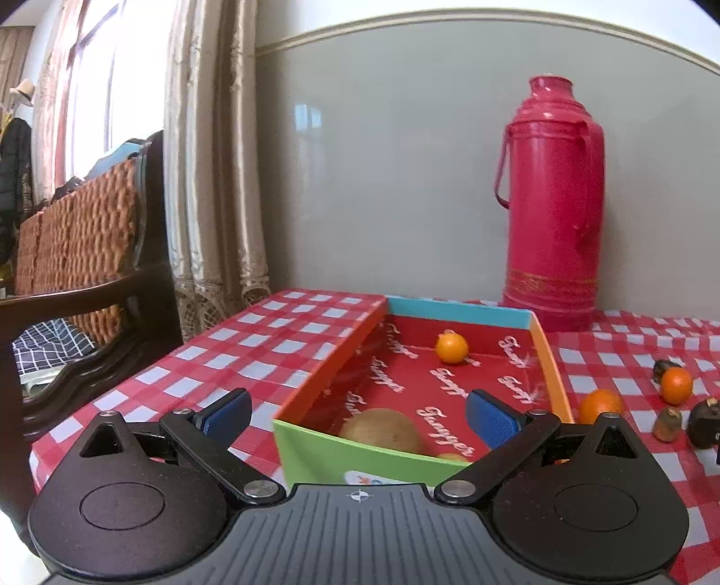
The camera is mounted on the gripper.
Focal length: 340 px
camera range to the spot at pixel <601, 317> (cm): 44.3
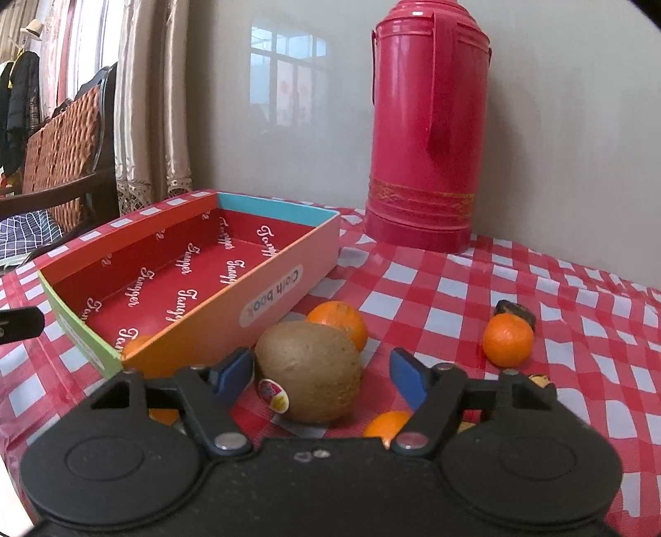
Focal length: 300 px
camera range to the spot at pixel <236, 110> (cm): 56.6
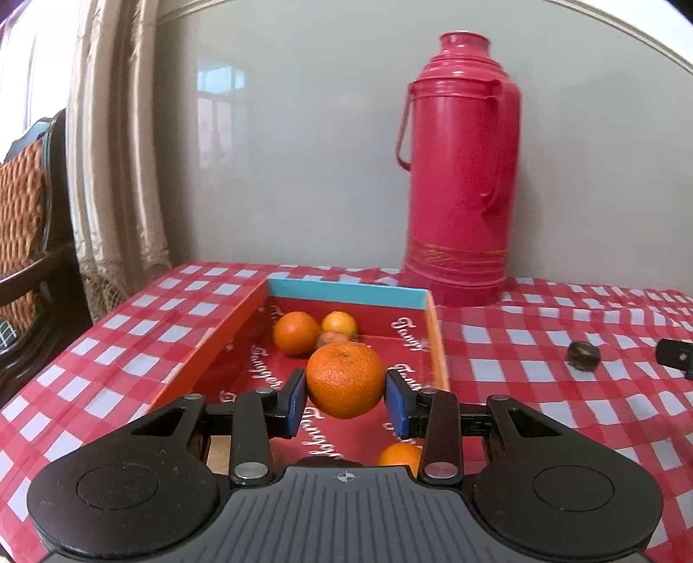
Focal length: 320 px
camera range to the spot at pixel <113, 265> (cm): 47.7
